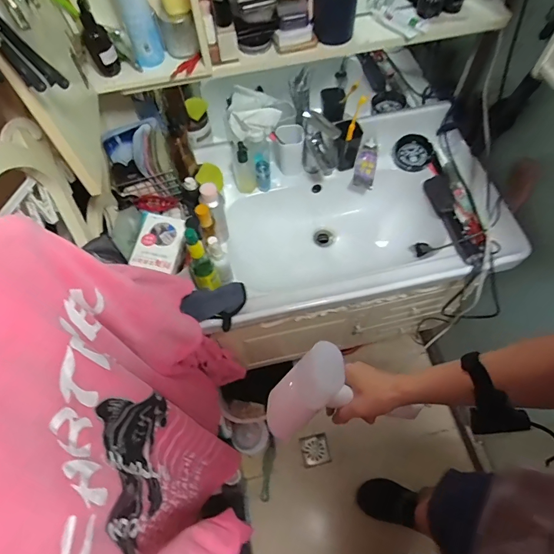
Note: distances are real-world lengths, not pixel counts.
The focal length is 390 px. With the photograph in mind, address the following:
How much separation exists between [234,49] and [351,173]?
1.561 ft

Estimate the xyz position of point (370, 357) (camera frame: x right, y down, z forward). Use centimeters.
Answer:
(47.0, 40.2, 193.1)

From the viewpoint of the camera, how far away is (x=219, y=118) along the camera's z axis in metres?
1.098

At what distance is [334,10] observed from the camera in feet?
2.364

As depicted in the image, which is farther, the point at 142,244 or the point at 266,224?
the point at 266,224

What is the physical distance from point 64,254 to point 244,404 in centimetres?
98.9

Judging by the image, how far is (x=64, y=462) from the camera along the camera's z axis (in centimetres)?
38.5

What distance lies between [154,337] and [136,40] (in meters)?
0.530

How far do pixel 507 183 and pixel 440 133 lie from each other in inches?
9.89

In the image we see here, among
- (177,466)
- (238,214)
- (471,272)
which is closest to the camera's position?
(177,466)

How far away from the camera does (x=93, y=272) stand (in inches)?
19.55

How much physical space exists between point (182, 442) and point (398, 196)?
0.839m

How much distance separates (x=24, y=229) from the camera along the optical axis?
1.274 feet

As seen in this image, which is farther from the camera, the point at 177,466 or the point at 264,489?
the point at 264,489

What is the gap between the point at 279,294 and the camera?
0.895 metres

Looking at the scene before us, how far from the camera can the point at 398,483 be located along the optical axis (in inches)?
55.18

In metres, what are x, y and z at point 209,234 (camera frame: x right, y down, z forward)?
(-0.155, -0.096, 0.890)

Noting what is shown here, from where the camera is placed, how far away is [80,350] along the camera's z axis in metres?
0.431

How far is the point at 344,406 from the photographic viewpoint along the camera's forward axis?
582 millimetres

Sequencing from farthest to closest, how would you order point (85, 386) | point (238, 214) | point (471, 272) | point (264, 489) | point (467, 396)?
point (264, 489), point (238, 214), point (471, 272), point (467, 396), point (85, 386)

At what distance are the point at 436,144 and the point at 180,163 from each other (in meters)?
0.725

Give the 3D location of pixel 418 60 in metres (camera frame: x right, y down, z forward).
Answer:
(0.460, -0.702, 1.264)
